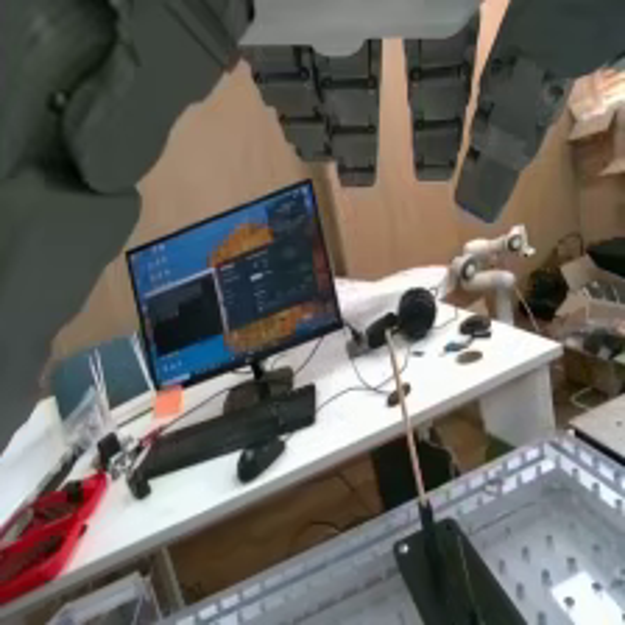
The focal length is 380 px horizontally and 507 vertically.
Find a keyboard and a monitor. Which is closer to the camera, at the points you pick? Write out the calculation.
Keyboard: at (280, 414), depth ≈ 90.3 cm
Monitor: at (249, 283), depth ≈ 106.2 cm
Compare the depths: 90.3 < 106.2
Answer: keyboard
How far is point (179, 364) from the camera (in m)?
1.070
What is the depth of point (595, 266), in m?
2.430
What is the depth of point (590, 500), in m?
0.371
